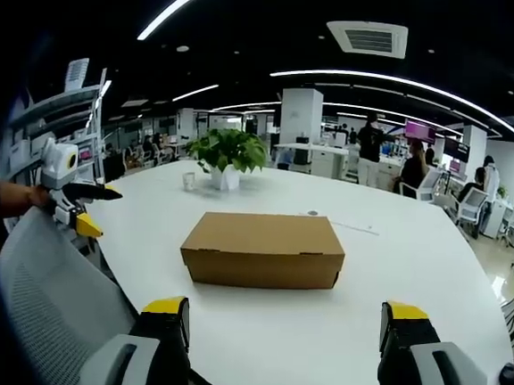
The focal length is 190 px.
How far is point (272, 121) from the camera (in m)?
5.569
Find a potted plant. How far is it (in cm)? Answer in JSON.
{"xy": [226, 152], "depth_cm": 76.2}
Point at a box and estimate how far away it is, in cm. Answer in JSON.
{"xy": [239, 250], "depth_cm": 30.9}
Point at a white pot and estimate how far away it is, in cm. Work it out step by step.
Pixel: (226, 180)
Endpoints: (212, 180), (238, 176)
Size in the image = √((238 - 212)² + (180 - 176)²) = 26 px
Real size ≈ 12.7 cm
Distance from the camera = focal length × real size / size in the image = 190 × 12.7 / 26 = 92.8 cm
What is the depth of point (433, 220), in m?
0.678
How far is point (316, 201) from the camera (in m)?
0.788
